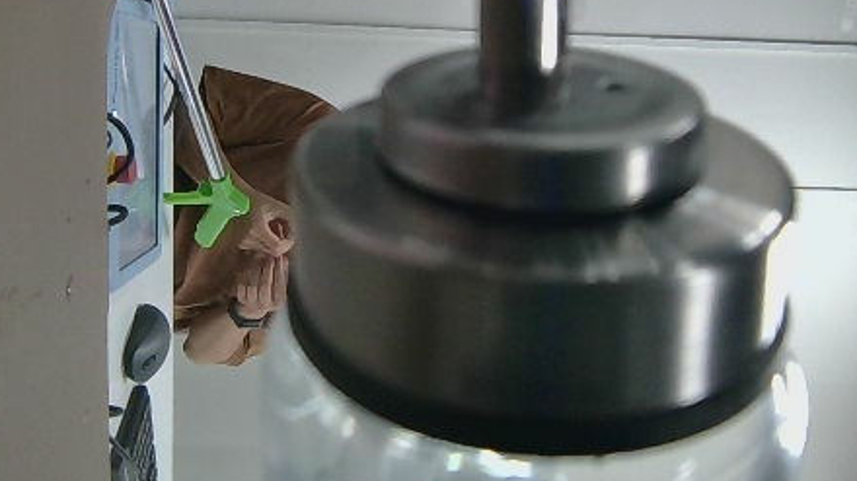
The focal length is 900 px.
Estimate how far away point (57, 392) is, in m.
0.52
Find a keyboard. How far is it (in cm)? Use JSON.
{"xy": [133, 466], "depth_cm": 103.9}
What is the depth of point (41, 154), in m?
0.48
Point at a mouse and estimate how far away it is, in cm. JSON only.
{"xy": [147, 345], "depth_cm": 107.6}
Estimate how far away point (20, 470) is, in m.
0.47
